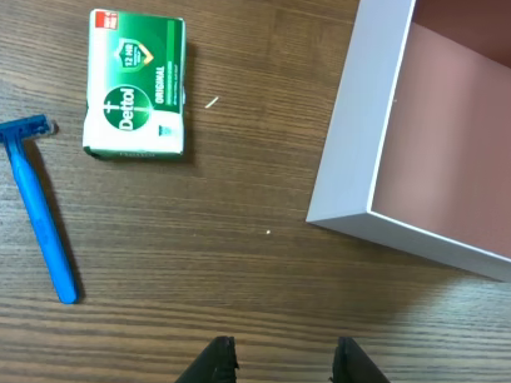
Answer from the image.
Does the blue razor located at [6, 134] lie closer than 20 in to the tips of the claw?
Yes
